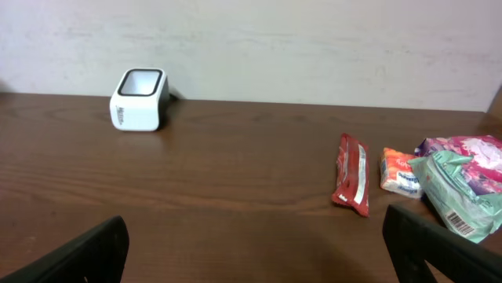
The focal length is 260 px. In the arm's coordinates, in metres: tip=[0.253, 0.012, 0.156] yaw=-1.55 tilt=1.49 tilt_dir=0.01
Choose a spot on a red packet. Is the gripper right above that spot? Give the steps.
Red packet: pixel (349, 196)
Where the gripper would land: below the picture
Error right in the picture ~ 0.132 m
Error up in the picture ~ 0.179 m
Picture right, in the arm's axes = (cos(yaw), sin(yaw)) = (cos(-1.55), sin(-1.55)) = (0.021, -1.000)
Picture up, in the arm's axes = (-sin(yaw), cos(yaw)) = (1.000, 0.021)
Move = error right * picture right + error up * picture up = 0.132 * (0.021, -1.000) + 0.179 * (1.000, 0.021) = (0.182, -0.128) m
Target = tip + move = (0.253, 0.012) + (0.182, -0.128) = (0.435, -0.116) m
Distance to move = sqrt(0.182**2 + (-0.128)**2) = 0.223 m
Lined up (within 0.02 m)? 0.223 >= 0.02, so no
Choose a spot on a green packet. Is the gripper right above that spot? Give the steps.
Green packet: pixel (469, 211)
Where the gripper would land: below the picture
Error right in the picture ~ 0.242 m
Error up in the picture ~ 0.134 m
Picture right, in the arm's axes = (cos(yaw), sin(yaw)) = (cos(-1.55), sin(-1.55)) = (0.021, -1.000)
Picture up, in the arm's axes = (-sin(yaw), cos(yaw)) = (1.000, 0.021)
Move = error right * picture right + error up * picture up = 0.242 * (0.021, -1.000) + 0.134 * (1.000, 0.021) = (0.139, -0.239) m
Target = tip + move = (0.253, 0.012) + (0.139, -0.239) = (0.392, -0.227) m
Distance to move = sqrt(0.139**2 + (-0.239)**2) = 0.276 m
Lined up (within 0.02 m)? 0.276 >= 0.02, so no
